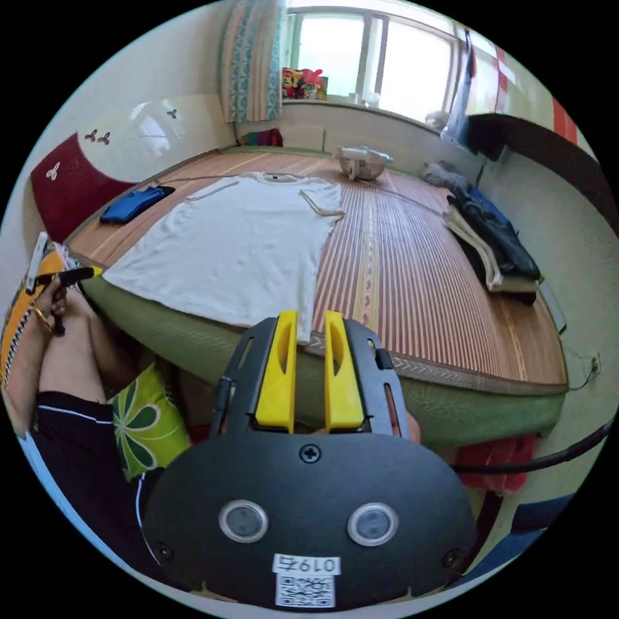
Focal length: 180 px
What is the depth value of the spot at pixel x=162, y=338?
40.5 centimeters

What distance is the spot at pixel x=362, y=161 from the camera at?
98.8 centimeters

Camera distance of the spot at pixel x=393, y=227?
66.1 centimeters

I want the depth gap: how far behind the spot at pixel x=466, y=273 is the spot at pixel x=189, y=198?
13.6 centimeters

Compute the depth of the spot at pixel x=422, y=370 in camera coordinates.
33.0 centimeters

